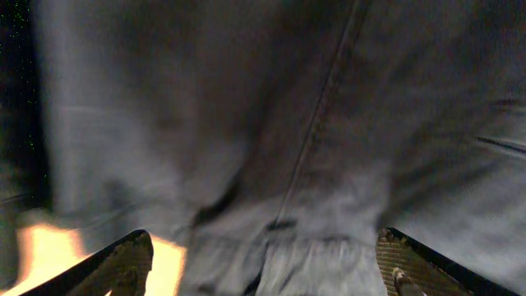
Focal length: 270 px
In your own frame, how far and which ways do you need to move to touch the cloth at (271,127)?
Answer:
Right by 0 cm / up by 3 cm / forward by 3 cm.
